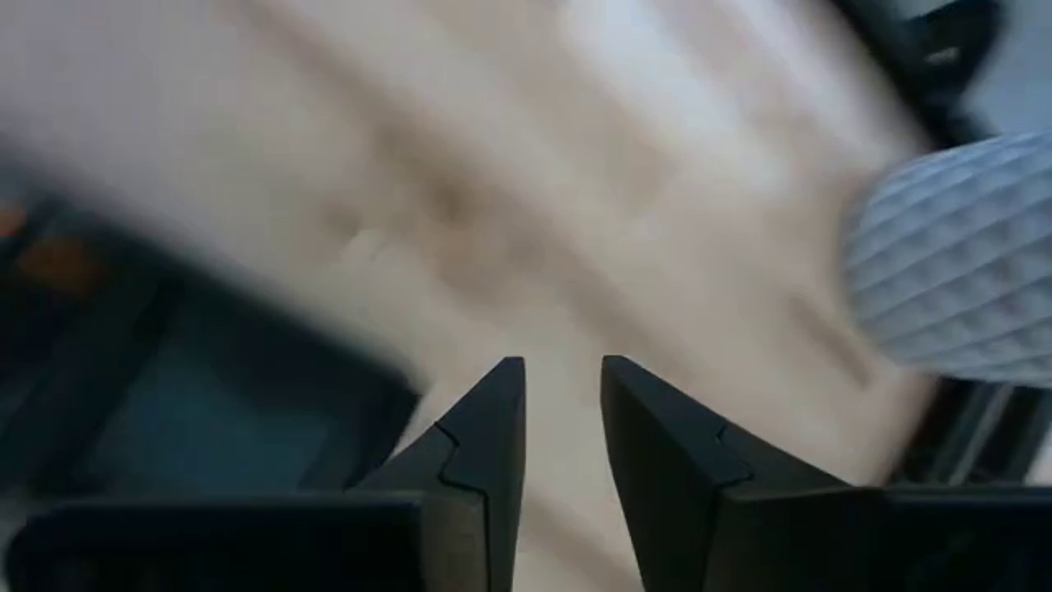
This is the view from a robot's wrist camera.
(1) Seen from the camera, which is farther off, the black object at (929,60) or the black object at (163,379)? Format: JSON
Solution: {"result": "black object at (929,60)"}
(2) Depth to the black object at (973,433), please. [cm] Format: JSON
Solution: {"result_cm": 32.5}
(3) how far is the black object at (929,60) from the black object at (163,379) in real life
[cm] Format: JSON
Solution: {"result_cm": 43.0}
